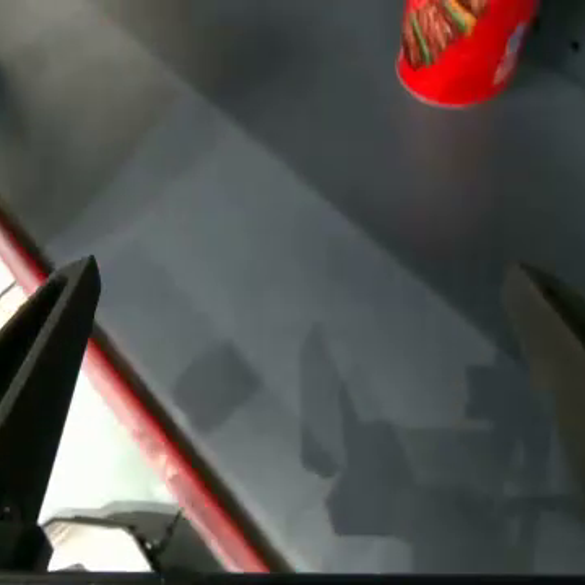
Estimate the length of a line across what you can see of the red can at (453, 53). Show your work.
True span ~ 6.6 cm
Edge pixels: (400, 53), (519, 53)
Span in the image = 519 - 400 = 119 px
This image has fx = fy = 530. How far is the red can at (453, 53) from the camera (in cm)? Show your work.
Depth = focal length * true span / span in the image = 530 * 6.6 / 119 = 29.4 cm
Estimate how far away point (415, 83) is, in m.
0.327
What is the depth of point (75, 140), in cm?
35.8
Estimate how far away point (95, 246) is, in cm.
32.0
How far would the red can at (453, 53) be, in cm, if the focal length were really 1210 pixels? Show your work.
Depth = focal length * true span / span in the image = 1210 * 6.6 / 119 = 67.1 cm
